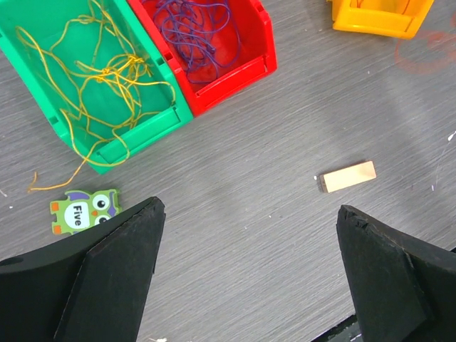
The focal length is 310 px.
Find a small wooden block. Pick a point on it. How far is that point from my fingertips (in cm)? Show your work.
Where the fingertips would meet: at (249, 209), depth ≈ 14.9 cm
Small wooden block: at (347, 176), depth ≈ 41.1 cm
Ahead = object depth - fingertip depth = 41.1 - 14.9 = 26.2 cm
Right of the fingertips ≈ 12.5 cm
Down from the fingertips ≈ -1.2 cm
Total distance = √(ahead² + right² + down²) = √(26.2² + 12.5² + (-1.2)²) = 29.1 cm
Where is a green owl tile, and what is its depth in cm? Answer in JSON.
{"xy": [83, 209], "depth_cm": 33.7}
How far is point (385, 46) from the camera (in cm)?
45.0
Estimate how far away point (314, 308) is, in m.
0.406
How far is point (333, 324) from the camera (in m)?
0.410
